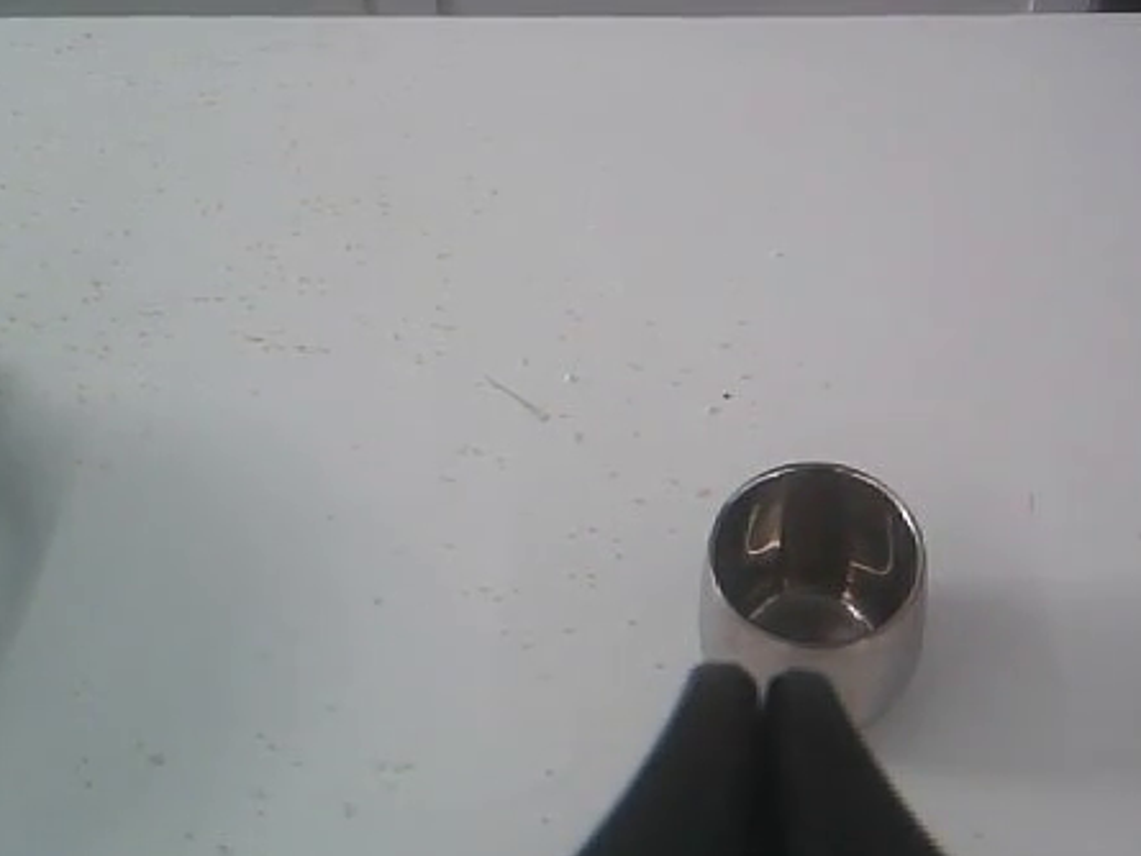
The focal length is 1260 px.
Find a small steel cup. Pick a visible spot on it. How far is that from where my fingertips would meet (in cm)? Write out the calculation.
Where the fingertips would meet: at (754, 764), depth ~ 12.0 cm
Small steel cup: at (811, 583), depth ~ 44.3 cm
Forward = object depth - fingertip depth = 44.3 - 12.0 = 32.3 cm
Right of the fingertips ~ 1.9 cm
Down from the fingertips ~ 2.2 cm
Straight-line distance = sqrt(forward**2 + right**2 + down**2) = sqrt(32.3**2 + 1.9**2 + 2.2**2) = 32.4 cm
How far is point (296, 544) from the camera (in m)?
0.474
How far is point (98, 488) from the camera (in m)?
0.489
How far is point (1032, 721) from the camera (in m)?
0.431
